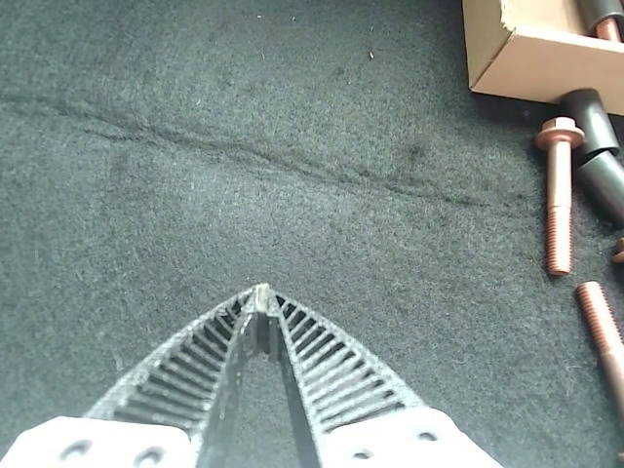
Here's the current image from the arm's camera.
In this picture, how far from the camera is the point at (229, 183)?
The depth is 181 mm.
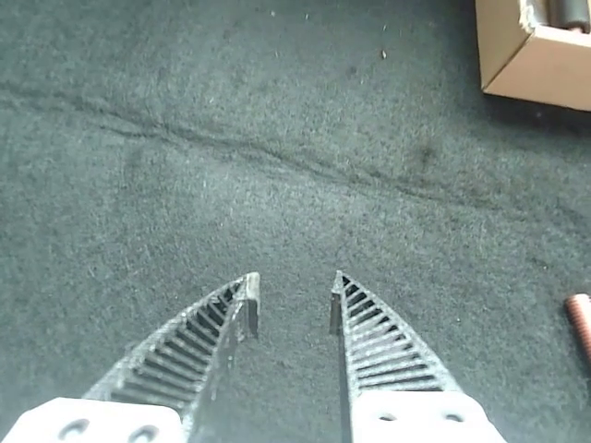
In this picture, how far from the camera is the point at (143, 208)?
The depth is 163 mm.
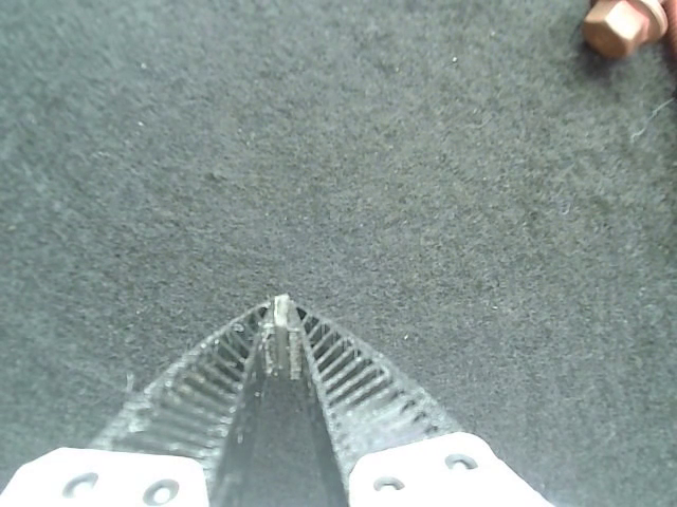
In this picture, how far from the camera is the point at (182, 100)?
The depth is 122 mm.
